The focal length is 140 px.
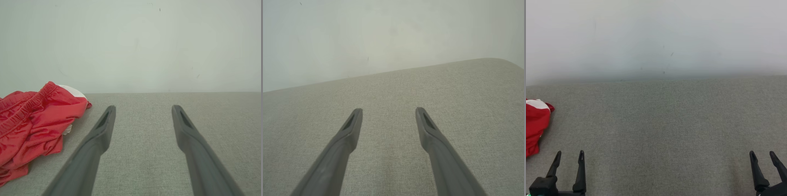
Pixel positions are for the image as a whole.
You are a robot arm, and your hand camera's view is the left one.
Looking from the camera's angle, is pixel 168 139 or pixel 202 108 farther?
pixel 202 108

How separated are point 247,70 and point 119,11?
58.1cm

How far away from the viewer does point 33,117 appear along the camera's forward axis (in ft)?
0.820

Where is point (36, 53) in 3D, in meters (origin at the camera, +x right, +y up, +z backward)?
(-0.377, 0.182, -0.603)

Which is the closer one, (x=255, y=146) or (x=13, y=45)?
(x=255, y=146)

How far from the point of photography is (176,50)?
21.99 inches

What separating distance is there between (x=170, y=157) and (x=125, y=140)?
0.279 ft

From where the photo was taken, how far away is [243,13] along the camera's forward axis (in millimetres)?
484

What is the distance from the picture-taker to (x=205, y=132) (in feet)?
0.871

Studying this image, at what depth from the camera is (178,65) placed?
582 mm

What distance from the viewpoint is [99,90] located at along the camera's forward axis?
0.655m

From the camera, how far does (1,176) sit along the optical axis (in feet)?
0.673

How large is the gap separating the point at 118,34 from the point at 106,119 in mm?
522

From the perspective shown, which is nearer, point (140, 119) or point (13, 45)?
point (140, 119)

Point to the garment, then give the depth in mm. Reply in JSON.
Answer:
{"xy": [11, 132], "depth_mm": 213}

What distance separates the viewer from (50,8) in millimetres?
531

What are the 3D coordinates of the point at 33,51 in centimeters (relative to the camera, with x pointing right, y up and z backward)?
(-39.2, 18.7, -60.2)

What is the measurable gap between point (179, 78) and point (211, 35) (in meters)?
0.200
